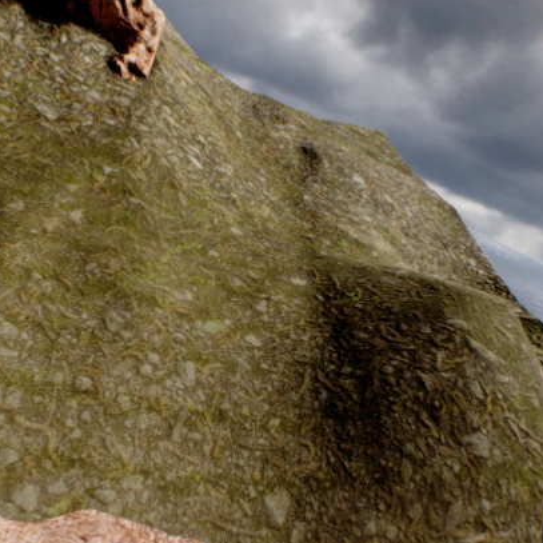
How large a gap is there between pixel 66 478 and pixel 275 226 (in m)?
27.2

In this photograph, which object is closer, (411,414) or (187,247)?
(411,414)

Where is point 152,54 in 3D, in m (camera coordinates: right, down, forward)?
(-11.83, -21.00, 43.37)

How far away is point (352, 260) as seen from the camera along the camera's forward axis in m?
34.2

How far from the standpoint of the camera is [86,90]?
117ft

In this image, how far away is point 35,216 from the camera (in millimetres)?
23770

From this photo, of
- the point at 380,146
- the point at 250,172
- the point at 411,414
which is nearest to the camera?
the point at 411,414

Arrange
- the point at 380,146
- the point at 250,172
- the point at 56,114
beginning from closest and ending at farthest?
the point at 56,114 < the point at 250,172 < the point at 380,146

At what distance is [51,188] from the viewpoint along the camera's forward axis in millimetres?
26155

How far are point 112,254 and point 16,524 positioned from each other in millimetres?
14854

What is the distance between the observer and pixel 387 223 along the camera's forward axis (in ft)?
167

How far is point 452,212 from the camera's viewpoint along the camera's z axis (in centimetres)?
6484

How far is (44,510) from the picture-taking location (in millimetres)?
13896

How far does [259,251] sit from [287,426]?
14967 millimetres

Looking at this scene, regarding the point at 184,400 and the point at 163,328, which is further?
the point at 163,328

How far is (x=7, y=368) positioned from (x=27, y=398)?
162cm

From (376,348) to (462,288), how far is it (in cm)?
896

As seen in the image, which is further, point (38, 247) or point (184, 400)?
point (38, 247)

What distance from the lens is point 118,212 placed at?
2731cm

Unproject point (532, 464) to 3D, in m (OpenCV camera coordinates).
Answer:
(13.52, 10.18, 22.68)

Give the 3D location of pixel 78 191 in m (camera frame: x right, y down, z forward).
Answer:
(-12.56, -5.08, 27.18)

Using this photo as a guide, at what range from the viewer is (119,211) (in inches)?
1080

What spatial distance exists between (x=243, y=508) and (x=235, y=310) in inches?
454
